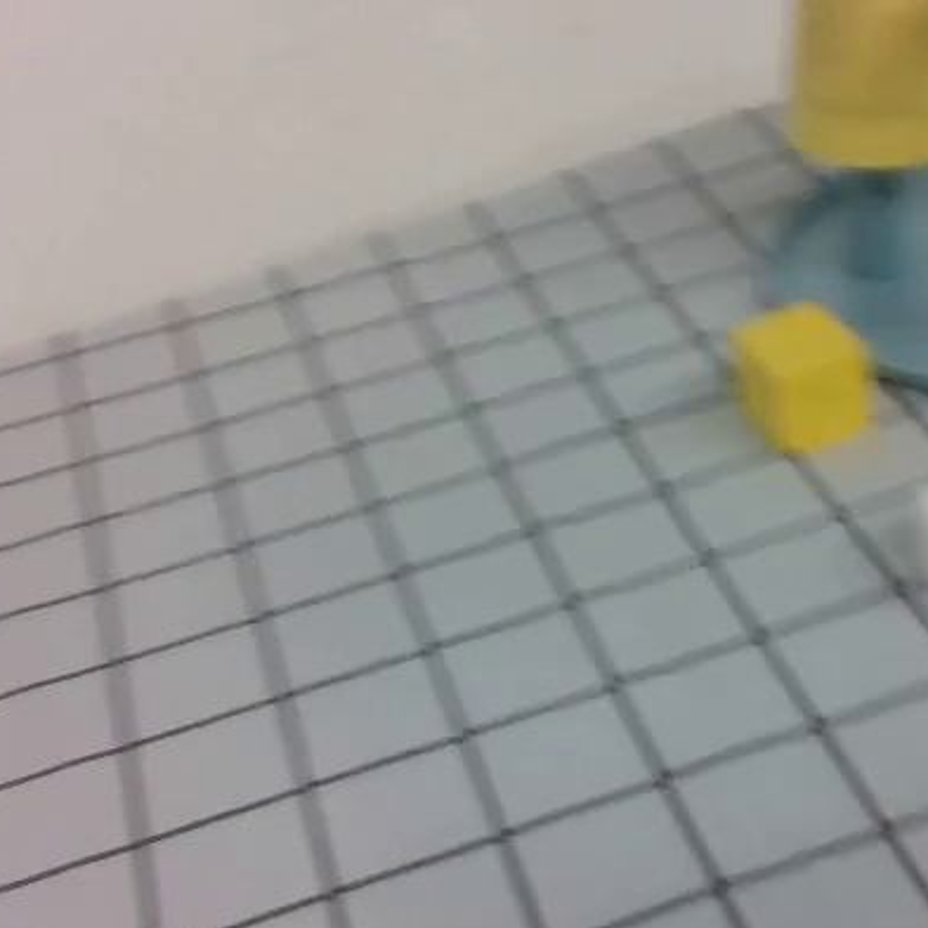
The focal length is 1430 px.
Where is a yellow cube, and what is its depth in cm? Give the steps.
Location: (806, 367)
Opposite edges: (784, 310), (829, 444)
Size in pixels = sqrt((829 - 784)^2 + (444 - 310)^2) = 141 px
True size: about 5.0 cm
Distance = focal length * true size / size in pixels = 1430 * 5.0 / 141 = 50.7 cm
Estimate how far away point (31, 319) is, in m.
0.624
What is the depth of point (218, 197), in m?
0.626
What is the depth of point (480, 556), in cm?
48.7
